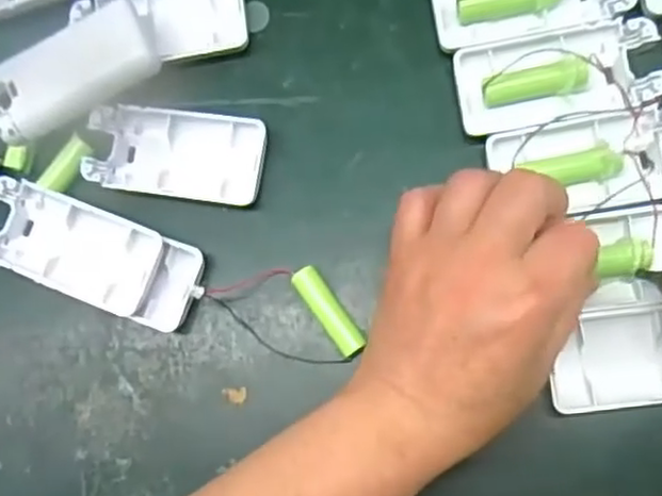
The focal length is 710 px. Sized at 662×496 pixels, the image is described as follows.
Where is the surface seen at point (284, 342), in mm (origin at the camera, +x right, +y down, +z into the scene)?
(-24, 48, 360)

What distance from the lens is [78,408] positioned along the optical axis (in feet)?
1.184

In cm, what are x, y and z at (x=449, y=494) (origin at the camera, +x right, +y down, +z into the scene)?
(5.9, 12.2, 34.7)

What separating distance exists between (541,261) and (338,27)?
17.9 cm

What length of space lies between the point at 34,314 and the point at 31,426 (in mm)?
59

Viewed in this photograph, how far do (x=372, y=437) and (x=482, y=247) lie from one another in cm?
8.9

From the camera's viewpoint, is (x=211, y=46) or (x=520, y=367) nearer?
(x=520, y=367)

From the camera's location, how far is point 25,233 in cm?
36.4

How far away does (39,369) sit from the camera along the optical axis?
0.367 m

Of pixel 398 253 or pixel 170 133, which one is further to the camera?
pixel 170 133

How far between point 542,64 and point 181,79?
0.596 ft

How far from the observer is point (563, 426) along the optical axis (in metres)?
0.345

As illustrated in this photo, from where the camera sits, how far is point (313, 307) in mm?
353

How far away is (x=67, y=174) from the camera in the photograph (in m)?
0.372

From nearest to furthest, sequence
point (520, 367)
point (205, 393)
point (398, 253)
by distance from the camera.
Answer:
point (520, 367)
point (398, 253)
point (205, 393)

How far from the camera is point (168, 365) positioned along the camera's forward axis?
36.3 cm

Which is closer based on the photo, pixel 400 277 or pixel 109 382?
pixel 400 277

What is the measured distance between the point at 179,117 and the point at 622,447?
0.275 meters

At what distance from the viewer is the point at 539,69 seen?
361 millimetres

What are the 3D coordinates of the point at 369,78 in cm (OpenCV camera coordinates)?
(1.9, -8.7, 38.2)

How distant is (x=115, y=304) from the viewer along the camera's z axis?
348 mm

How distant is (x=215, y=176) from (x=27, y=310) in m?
0.124

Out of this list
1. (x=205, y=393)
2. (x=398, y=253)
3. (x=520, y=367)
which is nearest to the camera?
(x=520, y=367)
